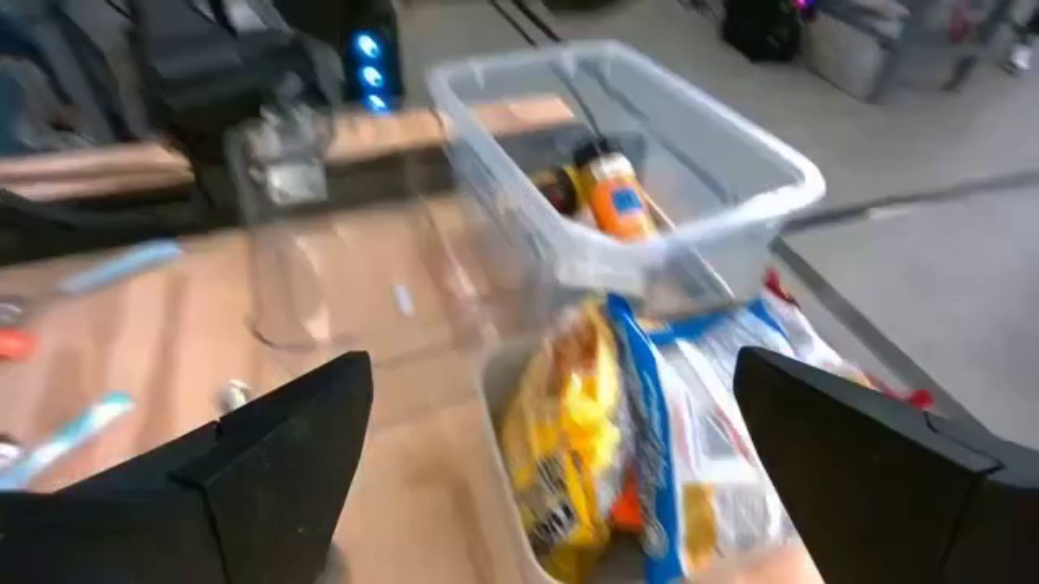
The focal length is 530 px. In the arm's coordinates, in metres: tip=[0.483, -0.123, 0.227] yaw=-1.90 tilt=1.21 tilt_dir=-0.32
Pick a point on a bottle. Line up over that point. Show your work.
Bottle: at (611, 188)
Going straight down, the gripper lands: below the image
Error right in the image: about 0.069 m
Error up in the image: about 0.331 m
Image right, in the arm's axes = (cos(yaw), sin(yaw)) = (cos(-1.90), sin(-1.90)) = (-0.323, -0.946)
Image up, in the arm's axes = (-sin(yaw), cos(yaw)) = (0.946, -0.323)
Move = error right * image right + error up * image up = 0.069 * (-0.323, -0.946) + 0.331 * (0.946, -0.323) = (0.291, -0.172) m
Target = tip + move = (0.483, -0.123) + (0.291, -0.172) = (0.774, -0.295) m
Distance to move = sqrt(0.291^2 + (-0.172)^2) = 0.338 m
Lined up already (within 0.02 m)? 0.338 >= 0.02, so no
